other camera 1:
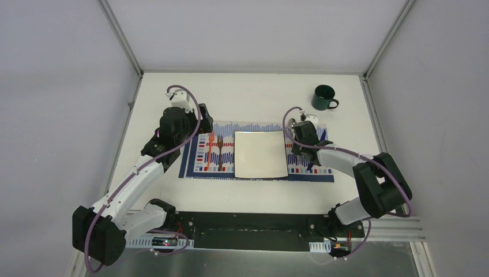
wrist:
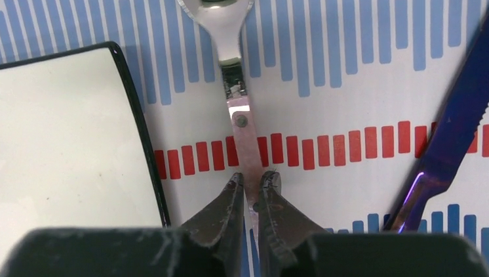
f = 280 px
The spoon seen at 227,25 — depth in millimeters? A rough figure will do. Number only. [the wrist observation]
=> 143
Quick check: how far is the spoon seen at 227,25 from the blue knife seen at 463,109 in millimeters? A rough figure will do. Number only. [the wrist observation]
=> 123
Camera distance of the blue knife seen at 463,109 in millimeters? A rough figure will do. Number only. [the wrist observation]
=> 134
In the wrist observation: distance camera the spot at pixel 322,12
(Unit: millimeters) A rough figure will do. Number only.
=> 140
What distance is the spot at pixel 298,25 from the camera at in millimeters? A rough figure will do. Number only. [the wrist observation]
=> 143
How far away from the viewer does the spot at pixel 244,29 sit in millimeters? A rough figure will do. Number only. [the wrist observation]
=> 147
